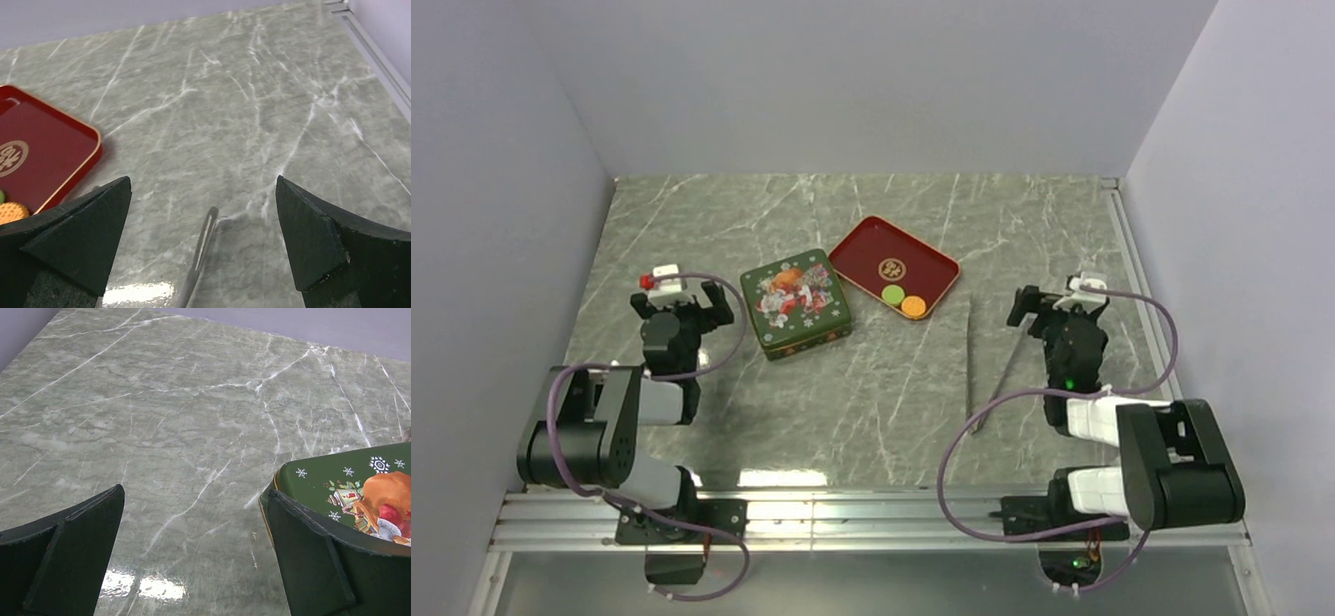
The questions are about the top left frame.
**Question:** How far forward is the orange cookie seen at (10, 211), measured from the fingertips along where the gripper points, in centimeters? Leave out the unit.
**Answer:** 3.7

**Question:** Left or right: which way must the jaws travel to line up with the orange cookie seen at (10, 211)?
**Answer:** left

